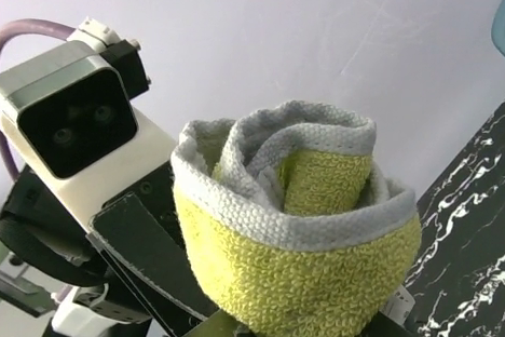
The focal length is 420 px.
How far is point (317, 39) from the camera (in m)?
0.595
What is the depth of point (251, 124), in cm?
10.5
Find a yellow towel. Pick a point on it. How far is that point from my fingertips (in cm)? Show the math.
Where the fingertips would meet: at (300, 278), depth ≈ 14.9 cm
Yellow towel: at (302, 239), depth ≈ 8.1 cm
Ahead = object depth − fingertip depth = 8.1 − 14.9 = -6.8 cm
Right of the fingertips ≈ 0.1 cm
Down from the fingertips ≈ -1.6 cm
Straight-line distance = √(ahead² + right² + down²) = √((-6.8)² + 0.1² + (-1.6)²) = 7.0 cm
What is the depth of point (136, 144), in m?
0.191
